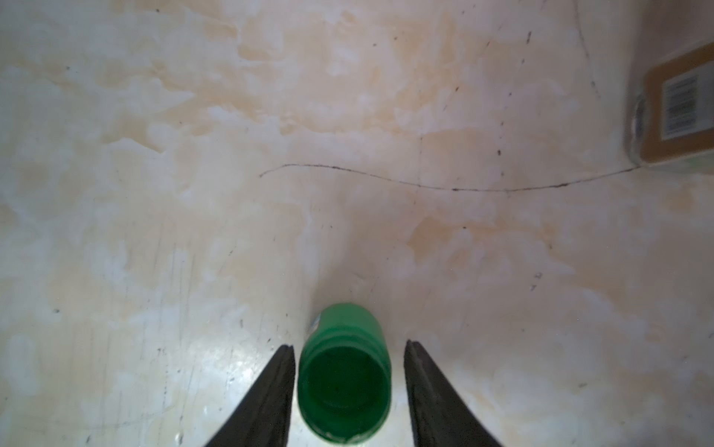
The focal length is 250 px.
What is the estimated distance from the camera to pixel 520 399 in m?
0.109

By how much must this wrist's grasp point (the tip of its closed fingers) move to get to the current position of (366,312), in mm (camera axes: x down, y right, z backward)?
(-12, 7, -13)

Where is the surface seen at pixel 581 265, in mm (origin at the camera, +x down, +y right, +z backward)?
(20, 103, -110)

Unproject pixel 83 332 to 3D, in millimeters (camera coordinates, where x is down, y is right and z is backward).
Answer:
(49, -117, -111)

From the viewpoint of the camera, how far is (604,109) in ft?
0.363

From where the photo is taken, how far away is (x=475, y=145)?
0.111m

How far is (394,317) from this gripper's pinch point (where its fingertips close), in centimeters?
2.6

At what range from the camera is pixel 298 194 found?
111 mm

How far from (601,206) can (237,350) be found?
171mm

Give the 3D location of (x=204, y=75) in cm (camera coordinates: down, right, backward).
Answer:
(-5.8, -6.4, -11.2)

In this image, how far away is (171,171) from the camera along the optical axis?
0.365 feet

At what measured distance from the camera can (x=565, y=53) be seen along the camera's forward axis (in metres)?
0.111

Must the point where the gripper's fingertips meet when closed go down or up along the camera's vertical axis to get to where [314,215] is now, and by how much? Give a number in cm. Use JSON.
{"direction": "up", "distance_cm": 5.0}

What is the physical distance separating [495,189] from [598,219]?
4.7cm

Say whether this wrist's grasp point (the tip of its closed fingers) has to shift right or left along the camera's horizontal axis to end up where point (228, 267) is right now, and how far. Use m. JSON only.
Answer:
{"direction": "left", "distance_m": 0.053}

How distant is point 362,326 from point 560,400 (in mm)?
97

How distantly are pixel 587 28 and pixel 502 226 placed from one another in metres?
0.090

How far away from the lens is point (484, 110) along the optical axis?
0.364 feet

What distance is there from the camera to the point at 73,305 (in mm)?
111

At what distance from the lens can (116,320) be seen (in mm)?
111

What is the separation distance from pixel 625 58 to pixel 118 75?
8.91 inches

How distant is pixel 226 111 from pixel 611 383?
20.3 cm
